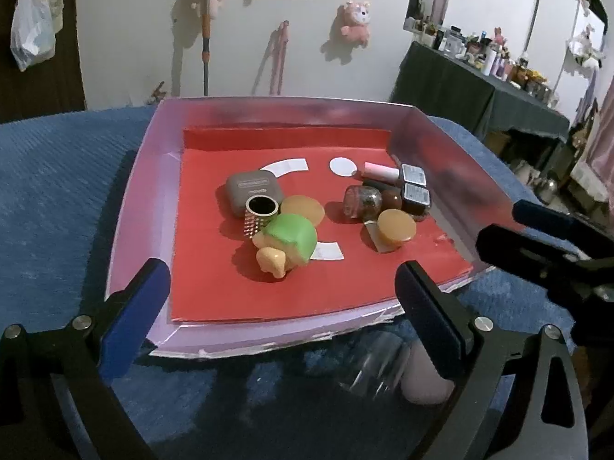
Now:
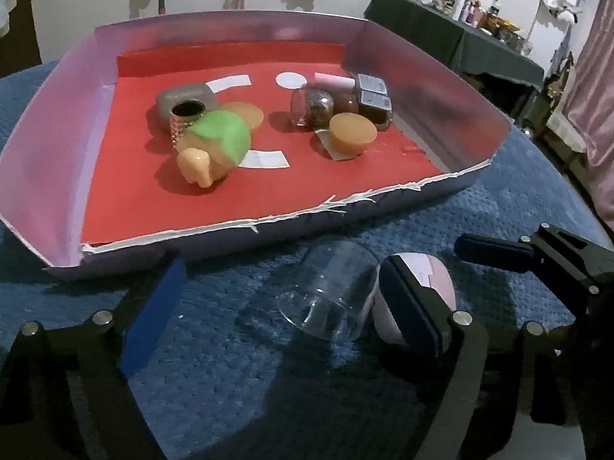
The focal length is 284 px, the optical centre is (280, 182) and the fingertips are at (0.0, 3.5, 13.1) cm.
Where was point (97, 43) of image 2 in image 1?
[166, 116]
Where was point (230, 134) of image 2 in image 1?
[302, 238]
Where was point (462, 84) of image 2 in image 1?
[488, 172]
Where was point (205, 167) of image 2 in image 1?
[282, 264]
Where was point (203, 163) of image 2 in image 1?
[280, 260]
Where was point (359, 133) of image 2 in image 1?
[402, 230]
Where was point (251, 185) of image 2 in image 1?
[315, 276]
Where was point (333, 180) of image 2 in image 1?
[379, 276]
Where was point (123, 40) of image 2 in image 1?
[189, 114]
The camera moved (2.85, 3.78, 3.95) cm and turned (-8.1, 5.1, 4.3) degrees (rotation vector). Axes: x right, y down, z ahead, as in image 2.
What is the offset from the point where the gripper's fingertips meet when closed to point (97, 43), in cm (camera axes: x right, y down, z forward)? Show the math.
Same point in image 1: (166, 116)
Lens distortion: too large to triangulate
Depth ~ 21.0 cm
Right of the camera ~ -17.8 cm
Down from the camera ~ -13.5 cm
From the fingertips = (right, down, depth) - fingertips = (-17.8, -13.5, 21.0) - (0.0, 3.5, 13.1) = (-17.8, -17.0, 7.9) cm
Would the fingertips close on that exact spot? no
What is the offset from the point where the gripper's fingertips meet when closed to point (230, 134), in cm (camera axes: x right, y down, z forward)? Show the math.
Same point in image 1: (302, 238)
Lens distortion: small
Corrected for the turn = (302, 238) rotated by (8.1, -5.1, -4.3) degrees = (279, 196)
Disparity in y = 196 - 134 = 62 px
Pixels from centre = 196 - 182 = 14 px
Depth = (focal length * move down - pixels from centre * move ahead) / disparity = (284 * 3.78 - 14 * 3.95) / 62 = (1073.52 - 55.3) / 62 = 1018.22 / 62 = 16.4 cm
Right of the camera = (x - centre x) * depth / focal length = (230 - 280) * 16.4 / 284 = -2.9 cm
Down from the camera = (y - centre y) * depth / focal length = (134 - 182) * 16.4 / 284 = -2.8 cm
From the fingertips = (right, down, depth) - fingertips = (-2.9, -2.8, 16.4) - (0.0, 3.5, 13.1) = (-2.9, -6.3, 3.3) cm
Would the fingertips close on that exact spot? no
